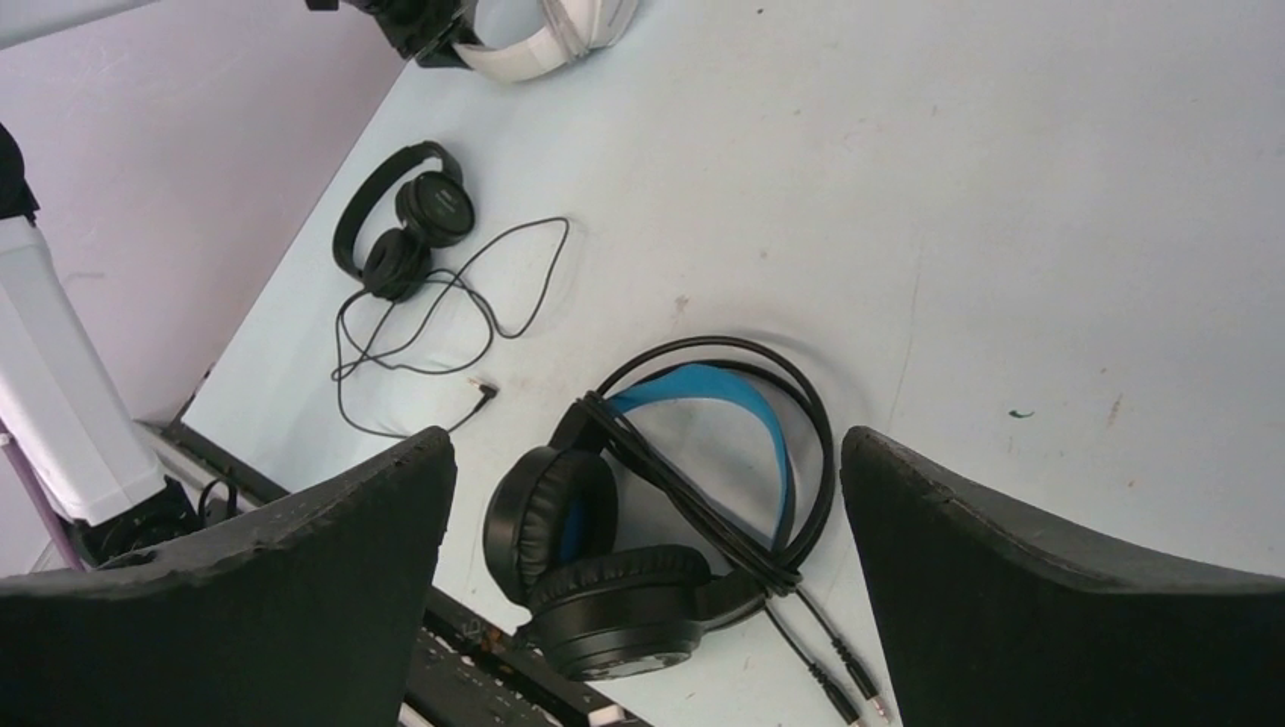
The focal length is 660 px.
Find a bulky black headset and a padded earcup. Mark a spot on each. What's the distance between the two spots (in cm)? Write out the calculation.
Bulky black headset: at (435, 205), depth ≈ 58.7 cm
Padded earcup: at (662, 564), depth ≈ 34.6 cm
Difference across the image ≈ 32.0 cm
Depth difference = 58.7 − 34.6 = 24.1 cm
Straight-line distance = √(difference across the image² + depth difference²) = √(32.0² + 24.1²) = 40.1 cm
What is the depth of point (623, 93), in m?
0.619
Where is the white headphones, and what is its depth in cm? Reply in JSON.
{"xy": [515, 67], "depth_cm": 63.3}
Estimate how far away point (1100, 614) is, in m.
0.062
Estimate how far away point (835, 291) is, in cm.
45.4
